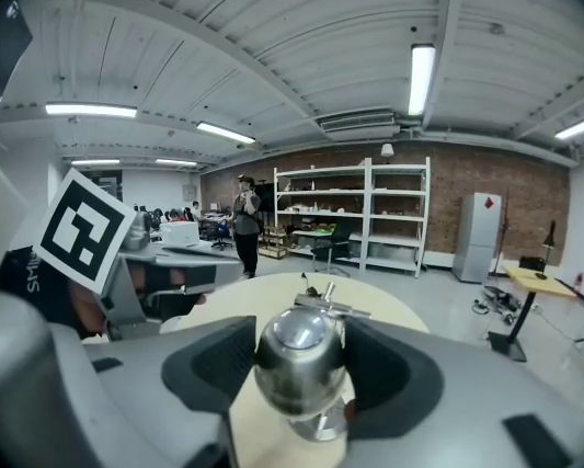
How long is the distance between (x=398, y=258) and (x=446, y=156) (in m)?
2.111

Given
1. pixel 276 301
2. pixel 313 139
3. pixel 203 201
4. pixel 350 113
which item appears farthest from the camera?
pixel 203 201

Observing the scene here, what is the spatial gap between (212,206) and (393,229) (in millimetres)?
5503

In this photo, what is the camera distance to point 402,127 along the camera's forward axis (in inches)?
87.70

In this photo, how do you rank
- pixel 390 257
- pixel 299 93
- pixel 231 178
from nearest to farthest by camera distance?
pixel 299 93
pixel 390 257
pixel 231 178

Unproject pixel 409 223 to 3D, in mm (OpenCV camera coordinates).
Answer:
(2172, -207, 2675)

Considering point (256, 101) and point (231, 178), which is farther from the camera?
point (231, 178)

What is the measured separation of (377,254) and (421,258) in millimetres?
765

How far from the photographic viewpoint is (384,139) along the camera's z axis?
2.632 meters

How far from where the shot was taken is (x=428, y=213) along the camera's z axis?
97.58 inches

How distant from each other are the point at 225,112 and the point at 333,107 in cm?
180.6

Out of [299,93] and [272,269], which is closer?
[299,93]

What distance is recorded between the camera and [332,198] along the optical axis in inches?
133.74

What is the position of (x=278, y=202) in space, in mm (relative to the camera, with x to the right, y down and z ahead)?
(-325, -779, 4022)

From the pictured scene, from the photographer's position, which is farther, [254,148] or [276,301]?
[254,148]

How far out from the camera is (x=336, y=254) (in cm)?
236.8

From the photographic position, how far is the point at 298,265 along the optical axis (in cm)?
304.4

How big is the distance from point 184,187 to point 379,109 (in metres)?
5.986

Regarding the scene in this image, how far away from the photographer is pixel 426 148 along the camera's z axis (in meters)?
2.300

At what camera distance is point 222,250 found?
4101mm

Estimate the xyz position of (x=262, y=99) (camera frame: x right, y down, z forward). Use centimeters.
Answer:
(-45.5, -199.8, 205.7)

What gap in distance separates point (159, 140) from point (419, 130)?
5.257 meters

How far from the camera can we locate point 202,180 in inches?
229.08
